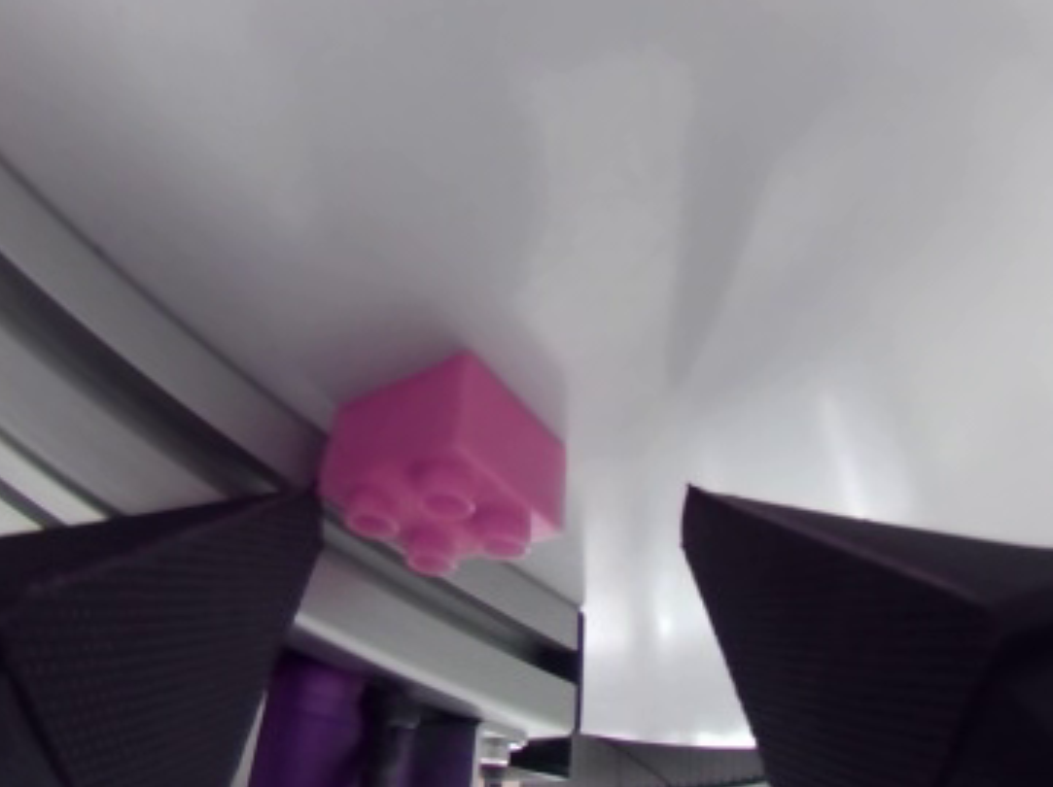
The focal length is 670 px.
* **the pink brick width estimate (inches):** 1.5
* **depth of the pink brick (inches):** 3.9
